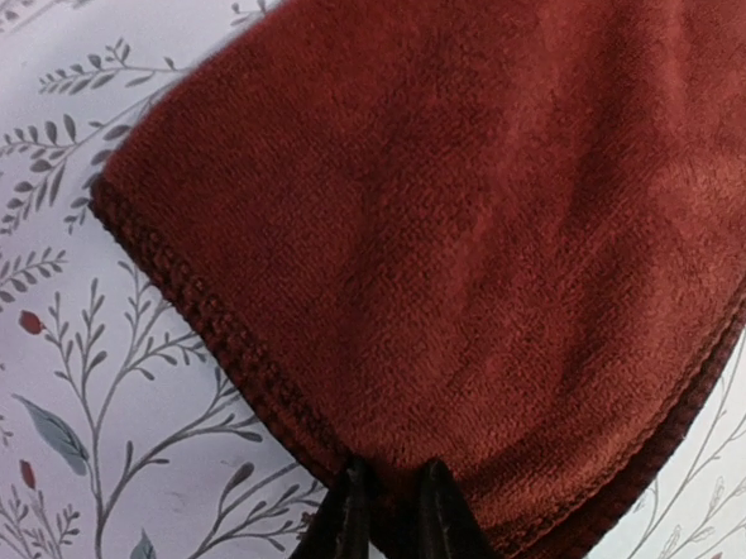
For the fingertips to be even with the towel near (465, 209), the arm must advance 2.4 centimetres.
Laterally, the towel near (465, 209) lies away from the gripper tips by 1.5 centimetres right.
